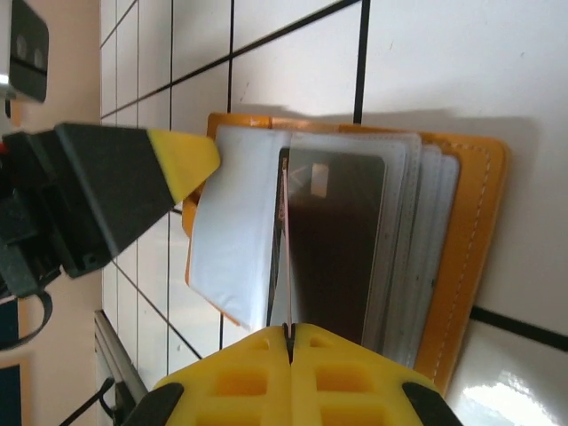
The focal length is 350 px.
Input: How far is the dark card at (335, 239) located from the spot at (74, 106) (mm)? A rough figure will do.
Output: About 598 mm, straight-line.
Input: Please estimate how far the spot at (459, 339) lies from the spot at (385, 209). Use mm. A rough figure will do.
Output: About 42 mm.
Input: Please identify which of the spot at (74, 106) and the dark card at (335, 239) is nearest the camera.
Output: That's the dark card at (335, 239).
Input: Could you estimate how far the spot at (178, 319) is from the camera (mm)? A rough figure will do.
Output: Maybe 284 mm.
